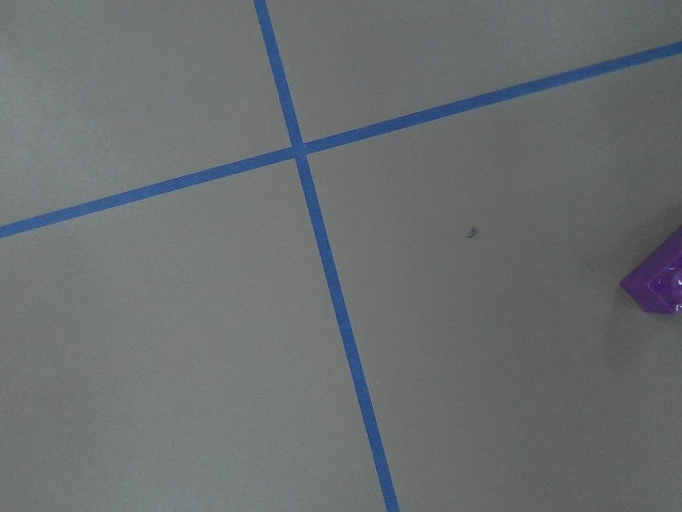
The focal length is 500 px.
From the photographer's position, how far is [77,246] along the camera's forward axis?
0.419 m

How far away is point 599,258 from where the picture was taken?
0.403 meters

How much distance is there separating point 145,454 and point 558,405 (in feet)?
1.113

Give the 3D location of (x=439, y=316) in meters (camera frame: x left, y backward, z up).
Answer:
(-0.080, -0.405, -0.047)

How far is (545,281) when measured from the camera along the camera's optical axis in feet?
1.322

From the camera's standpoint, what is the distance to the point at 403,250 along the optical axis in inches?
16.08

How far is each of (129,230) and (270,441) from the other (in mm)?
211

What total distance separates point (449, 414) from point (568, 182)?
21.2 cm

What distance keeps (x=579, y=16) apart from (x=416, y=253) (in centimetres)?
24.1

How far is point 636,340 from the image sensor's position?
39.8 centimetres

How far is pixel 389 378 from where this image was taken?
40.4cm

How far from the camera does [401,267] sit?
1.338 ft

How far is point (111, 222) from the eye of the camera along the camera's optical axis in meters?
0.419

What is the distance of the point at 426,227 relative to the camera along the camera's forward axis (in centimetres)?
40.9

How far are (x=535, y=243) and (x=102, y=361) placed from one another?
371 millimetres

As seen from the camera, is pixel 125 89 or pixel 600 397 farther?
pixel 125 89

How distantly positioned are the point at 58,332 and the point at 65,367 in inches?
1.19

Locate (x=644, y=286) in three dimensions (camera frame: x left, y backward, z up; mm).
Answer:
(-229, -374, -21)

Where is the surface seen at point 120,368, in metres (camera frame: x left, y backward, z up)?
(0.184, -0.413, -0.091)
